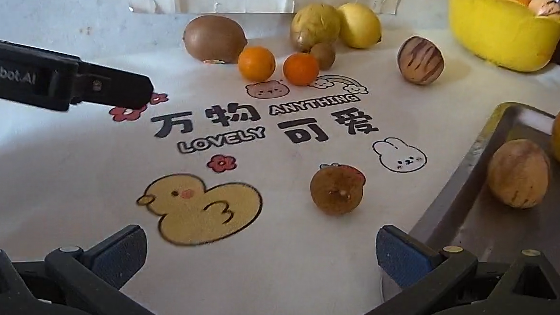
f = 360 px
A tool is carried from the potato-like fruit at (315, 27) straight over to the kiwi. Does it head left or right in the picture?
left

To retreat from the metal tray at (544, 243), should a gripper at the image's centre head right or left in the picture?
left

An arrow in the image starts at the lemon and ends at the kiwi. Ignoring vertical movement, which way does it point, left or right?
left

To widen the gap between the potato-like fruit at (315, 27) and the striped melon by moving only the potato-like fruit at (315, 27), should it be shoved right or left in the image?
left

